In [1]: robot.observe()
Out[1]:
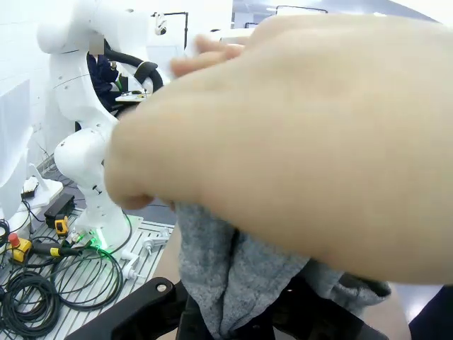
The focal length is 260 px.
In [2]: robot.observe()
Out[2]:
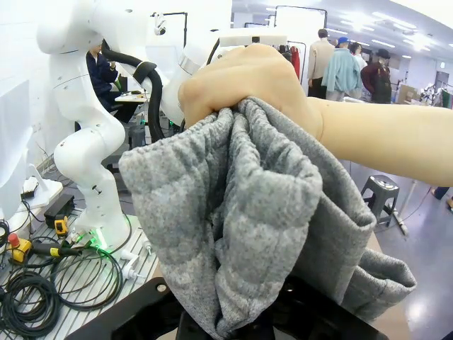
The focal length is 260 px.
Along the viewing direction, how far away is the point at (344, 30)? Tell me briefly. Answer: About 436.9 cm from the camera.
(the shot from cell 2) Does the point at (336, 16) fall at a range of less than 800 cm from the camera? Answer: Yes.
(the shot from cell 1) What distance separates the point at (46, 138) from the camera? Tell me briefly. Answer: The point at (46, 138) sits about 250.6 cm away.
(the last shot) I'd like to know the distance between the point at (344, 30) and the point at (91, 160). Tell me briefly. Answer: I get 558.0 cm.
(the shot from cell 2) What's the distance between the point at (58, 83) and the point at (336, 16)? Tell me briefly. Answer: Somewhere around 547.7 cm.
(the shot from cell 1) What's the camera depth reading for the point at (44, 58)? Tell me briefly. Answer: Maybe 207.2 cm.
